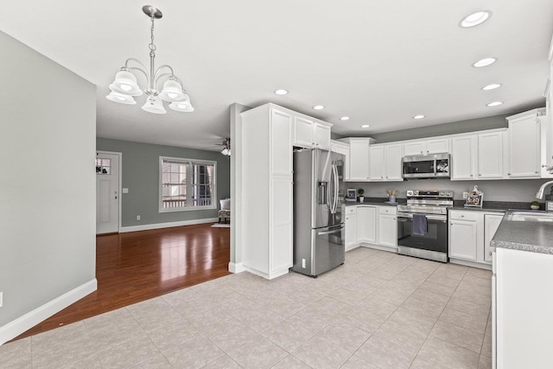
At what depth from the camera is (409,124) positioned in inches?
188

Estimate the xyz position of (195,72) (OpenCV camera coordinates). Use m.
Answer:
(-0.87, -1.20, 2.67)

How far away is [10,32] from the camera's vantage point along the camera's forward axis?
198 centimetres

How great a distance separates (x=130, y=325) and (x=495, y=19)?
12.6 feet

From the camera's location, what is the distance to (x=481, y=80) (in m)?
2.83

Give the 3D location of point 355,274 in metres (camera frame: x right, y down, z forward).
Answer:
(1.13, 1.28, 3.57)

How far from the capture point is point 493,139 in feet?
12.8

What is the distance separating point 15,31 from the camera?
197cm

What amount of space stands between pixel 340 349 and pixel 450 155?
12.7 ft

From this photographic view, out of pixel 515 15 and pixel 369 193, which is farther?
pixel 369 193

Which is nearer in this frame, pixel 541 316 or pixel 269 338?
pixel 541 316

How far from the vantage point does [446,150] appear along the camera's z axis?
4.35 metres

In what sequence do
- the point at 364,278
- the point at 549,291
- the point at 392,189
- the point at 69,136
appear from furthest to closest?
the point at 392,189, the point at 364,278, the point at 69,136, the point at 549,291

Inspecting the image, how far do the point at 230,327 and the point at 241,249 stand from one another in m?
1.50

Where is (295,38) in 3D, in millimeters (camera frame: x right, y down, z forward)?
(155, -1208, 2059)

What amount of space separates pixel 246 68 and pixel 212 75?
0.43 metres

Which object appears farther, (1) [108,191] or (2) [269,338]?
(1) [108,191]

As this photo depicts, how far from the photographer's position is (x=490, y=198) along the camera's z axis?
166 inches

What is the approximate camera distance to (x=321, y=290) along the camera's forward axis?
301 centimetres

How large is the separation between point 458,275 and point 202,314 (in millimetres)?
3474

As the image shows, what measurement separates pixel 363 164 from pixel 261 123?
111 inches

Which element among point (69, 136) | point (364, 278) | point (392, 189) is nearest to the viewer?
point (69, 136)

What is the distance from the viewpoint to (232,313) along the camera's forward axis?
2.46 m
